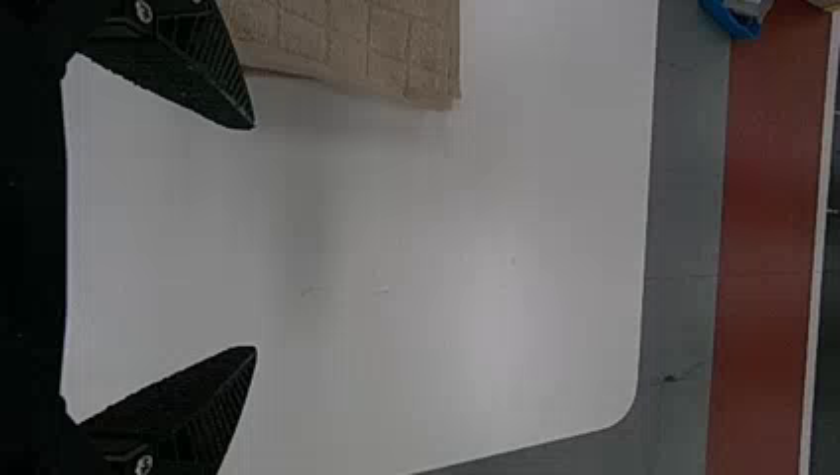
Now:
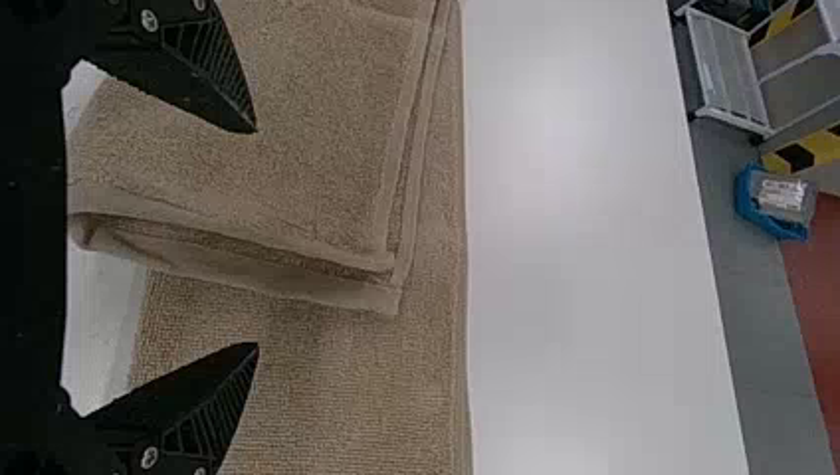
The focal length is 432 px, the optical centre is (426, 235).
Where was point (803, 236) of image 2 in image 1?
[754, 34]
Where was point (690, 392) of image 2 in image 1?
[624, 20]
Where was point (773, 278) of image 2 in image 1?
[716, 75]
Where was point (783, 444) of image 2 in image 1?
[687, 214]
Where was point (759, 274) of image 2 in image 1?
[705, 70]
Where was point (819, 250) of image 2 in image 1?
[764, 52]
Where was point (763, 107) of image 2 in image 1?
out of view
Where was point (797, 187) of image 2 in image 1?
out of view
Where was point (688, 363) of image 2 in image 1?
out of view
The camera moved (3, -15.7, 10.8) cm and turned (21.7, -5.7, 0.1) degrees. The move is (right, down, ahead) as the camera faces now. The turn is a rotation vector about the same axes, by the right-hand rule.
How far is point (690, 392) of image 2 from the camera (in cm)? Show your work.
Match in image 1: (624, 20)
Lens distortion: small
Without the rotation = (624, 20) rotated by (-21.7, 5.7, -0.1) degrees = (654, 193)
Disparity in y = 193 - 392 = -199 px
Pixels from centre = 193 - 235 = -42 px
Depth = (focal length * move down - pixels from centre * move ahead) / disparity = (432 * (-15.7) - (-42) * 10.8) / (-199) = (-6782.4 - (-453.6)) / (-199) = -6328.8 / (-199) = 31.8 cm
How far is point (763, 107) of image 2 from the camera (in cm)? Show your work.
Match in image 1: out of view, so can't triangulate
Estimated depth: about 188.0 cm
